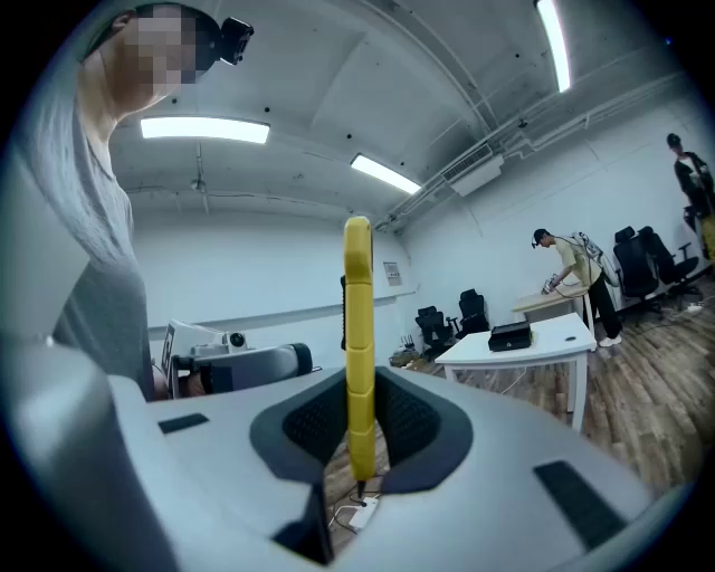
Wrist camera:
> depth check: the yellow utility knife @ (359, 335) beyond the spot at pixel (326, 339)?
no
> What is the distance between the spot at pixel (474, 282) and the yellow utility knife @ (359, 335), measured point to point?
3.33 m
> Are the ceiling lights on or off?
on
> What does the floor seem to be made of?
wood or wood-look planks
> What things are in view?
gripper, yellow tool, people, tables, office chairs, black case, ceiling lights, power strip
